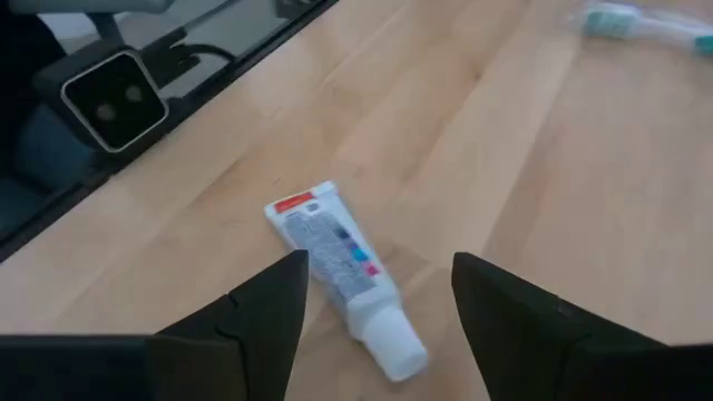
(1) After going 300 millimeters forward, am I still short of the toothbrush?
Solution: Nope.
(2) What planar nudge makes the fingers point straight at the toothbrush? Answer in millimeters. A rough figure will do.
Solution: 168 millimeters right, then 84 millimeters up.
(3) From the wrist cam's point of view, where is the cap relative to the gripper's aim, horizontally and vertically? Answer in millimeters. A rough figure will do.
Solution: 2 millimeters right, then 29 millimeters down.
